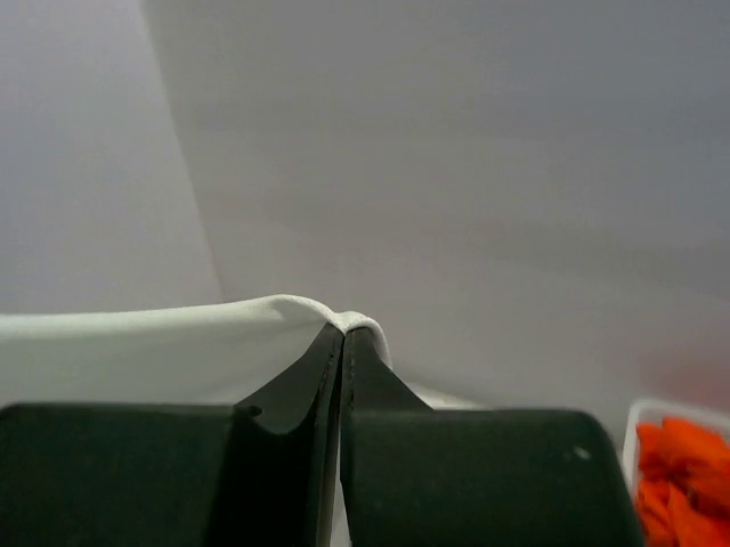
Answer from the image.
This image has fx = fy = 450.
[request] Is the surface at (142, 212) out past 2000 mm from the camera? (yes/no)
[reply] No.
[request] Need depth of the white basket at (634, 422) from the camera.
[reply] 664 mm.
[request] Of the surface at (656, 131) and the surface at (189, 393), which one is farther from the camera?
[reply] The surface at (656, 131).
